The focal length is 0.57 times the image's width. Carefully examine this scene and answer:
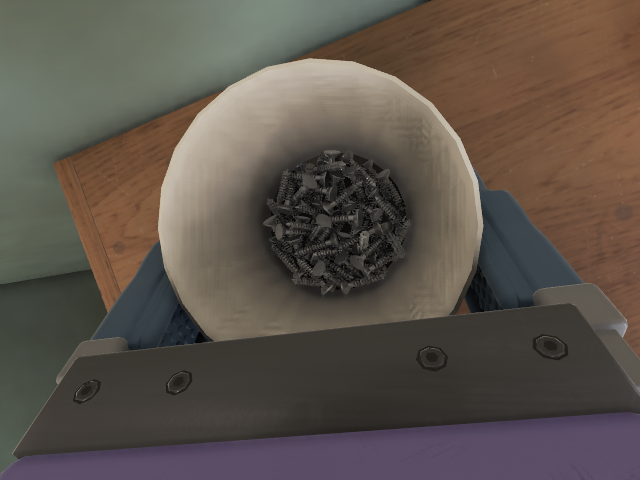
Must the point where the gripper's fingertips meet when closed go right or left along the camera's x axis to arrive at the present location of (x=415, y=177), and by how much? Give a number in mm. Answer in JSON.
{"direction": "right", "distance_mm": 31}

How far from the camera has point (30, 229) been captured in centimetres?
49.1

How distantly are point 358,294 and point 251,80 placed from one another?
4.02 inches

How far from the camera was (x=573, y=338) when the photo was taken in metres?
0.058

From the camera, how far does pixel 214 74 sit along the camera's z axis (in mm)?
279

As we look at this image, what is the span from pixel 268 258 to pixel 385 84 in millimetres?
98

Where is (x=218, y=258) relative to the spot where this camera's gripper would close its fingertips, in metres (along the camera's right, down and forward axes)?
(-0.038, 0.019, -0.026)

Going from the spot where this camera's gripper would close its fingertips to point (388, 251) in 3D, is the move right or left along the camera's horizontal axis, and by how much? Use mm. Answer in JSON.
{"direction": "right", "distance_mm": 28}

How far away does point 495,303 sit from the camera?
9.3 centimetres

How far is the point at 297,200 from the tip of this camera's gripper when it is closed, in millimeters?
26

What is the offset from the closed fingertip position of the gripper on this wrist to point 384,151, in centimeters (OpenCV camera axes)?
(2.2, -2.2, -0.7)

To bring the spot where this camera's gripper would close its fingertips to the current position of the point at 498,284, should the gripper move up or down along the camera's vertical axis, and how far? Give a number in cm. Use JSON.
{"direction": "down", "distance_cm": 2.3}

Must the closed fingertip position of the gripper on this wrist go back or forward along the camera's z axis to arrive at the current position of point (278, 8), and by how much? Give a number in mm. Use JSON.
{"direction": "forward", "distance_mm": 78}

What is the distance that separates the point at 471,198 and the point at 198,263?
0.080 metres

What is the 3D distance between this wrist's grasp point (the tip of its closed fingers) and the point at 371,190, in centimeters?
2.7

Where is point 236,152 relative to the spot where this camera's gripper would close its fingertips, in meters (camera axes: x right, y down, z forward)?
(-0.031, -0.016, -0.029)

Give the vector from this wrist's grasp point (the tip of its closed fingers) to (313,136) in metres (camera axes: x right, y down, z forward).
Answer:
(-0.006, -0.028, -0.004)

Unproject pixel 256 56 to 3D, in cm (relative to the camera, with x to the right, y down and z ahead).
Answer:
(-4.7, -13.6, 27.6)

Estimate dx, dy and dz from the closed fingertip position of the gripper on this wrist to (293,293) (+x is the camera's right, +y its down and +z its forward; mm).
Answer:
(-15, 36, 8)

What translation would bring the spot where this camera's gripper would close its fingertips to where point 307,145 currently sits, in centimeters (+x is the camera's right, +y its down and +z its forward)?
(-0.9, -2.7, 0.5)
